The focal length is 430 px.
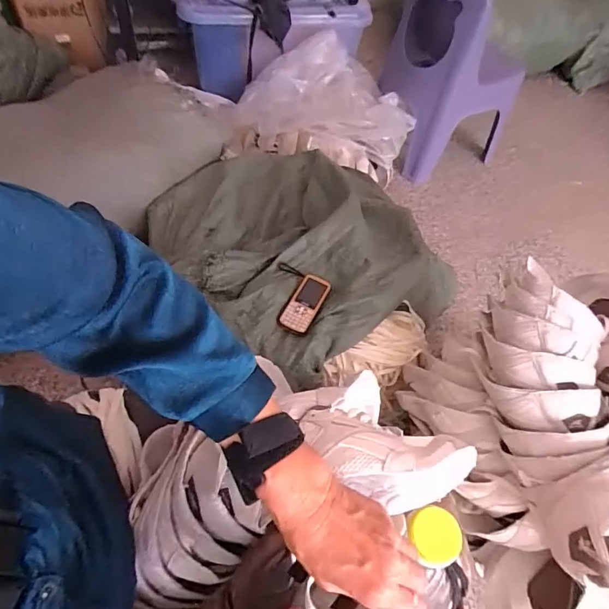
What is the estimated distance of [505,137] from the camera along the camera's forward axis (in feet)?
4.984

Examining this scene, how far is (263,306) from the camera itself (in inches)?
30.17

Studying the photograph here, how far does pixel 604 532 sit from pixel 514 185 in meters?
1.210

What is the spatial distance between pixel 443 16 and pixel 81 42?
118.1 cm

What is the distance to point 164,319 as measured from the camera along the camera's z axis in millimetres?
310

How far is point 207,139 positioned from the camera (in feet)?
3.473

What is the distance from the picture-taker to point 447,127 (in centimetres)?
124.9

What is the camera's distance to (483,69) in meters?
1.136

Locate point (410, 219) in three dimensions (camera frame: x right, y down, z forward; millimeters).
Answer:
(210, -169, 854)

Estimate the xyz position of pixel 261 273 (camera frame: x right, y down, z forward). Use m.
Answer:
(-0.083, -0.059, 0.820)

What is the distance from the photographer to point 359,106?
3.958 feet

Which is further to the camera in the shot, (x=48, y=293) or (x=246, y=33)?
(x=246, y=33)

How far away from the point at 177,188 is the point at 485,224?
0.907 meters

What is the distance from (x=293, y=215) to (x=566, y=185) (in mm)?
1088

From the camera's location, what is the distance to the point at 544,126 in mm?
1652

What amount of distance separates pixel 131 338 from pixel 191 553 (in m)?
0.241

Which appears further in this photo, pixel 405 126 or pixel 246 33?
pixel 246 33

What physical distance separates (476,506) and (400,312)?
0.354 meters

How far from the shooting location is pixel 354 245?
0.832 meters

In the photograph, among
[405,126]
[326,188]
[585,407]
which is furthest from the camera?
[405,126]

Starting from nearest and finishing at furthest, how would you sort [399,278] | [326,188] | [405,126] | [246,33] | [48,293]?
[48,293] → [399,278] → [326,188] → [405,126] → [246,33]

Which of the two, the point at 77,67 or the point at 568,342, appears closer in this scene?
the point at 568,342

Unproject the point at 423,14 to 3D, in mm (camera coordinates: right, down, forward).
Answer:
(301, -732, 1085)
